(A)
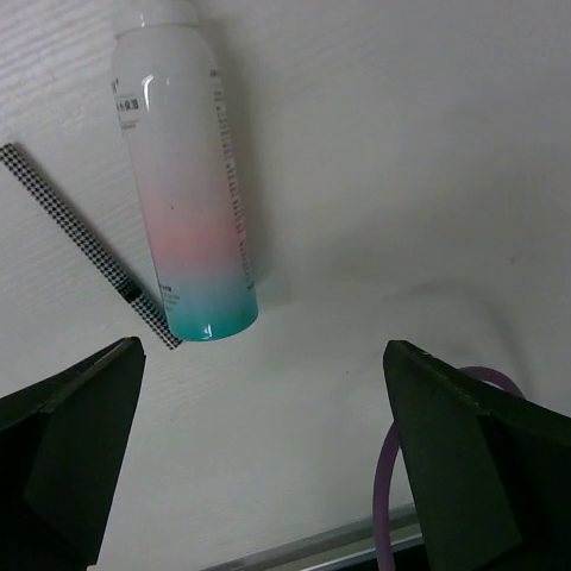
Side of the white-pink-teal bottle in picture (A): left.
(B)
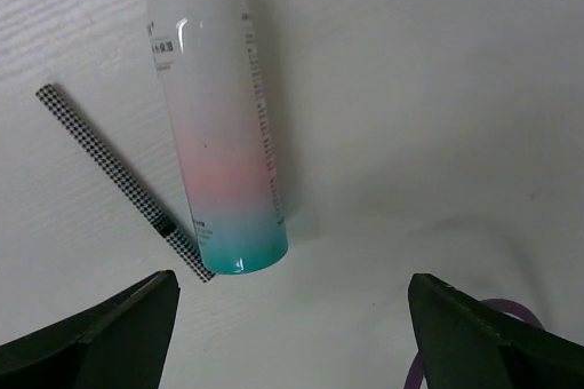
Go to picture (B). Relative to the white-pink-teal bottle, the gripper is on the right.
